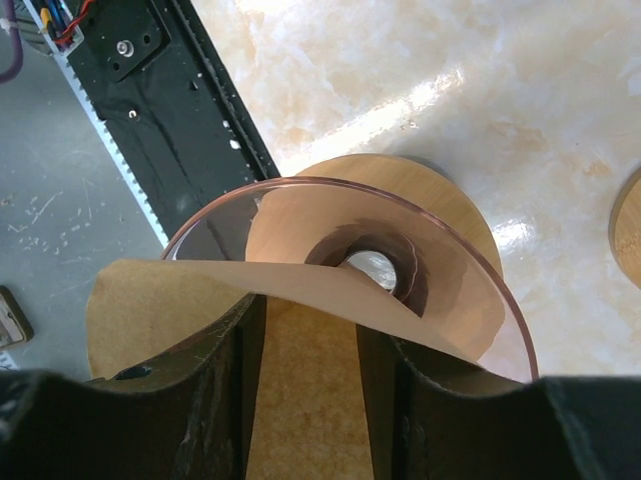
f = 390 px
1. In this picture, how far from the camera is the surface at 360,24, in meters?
Roughly 0.275 m.
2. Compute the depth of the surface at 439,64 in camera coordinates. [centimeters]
Roughly 26.8 cm.
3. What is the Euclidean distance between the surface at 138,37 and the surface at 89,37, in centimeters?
Roughly 5.4 cm.
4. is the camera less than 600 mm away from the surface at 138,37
Yes.
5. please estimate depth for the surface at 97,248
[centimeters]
Roughly 41.6 cm.
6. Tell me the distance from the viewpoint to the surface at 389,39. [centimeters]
Roughly 27.3 cm.
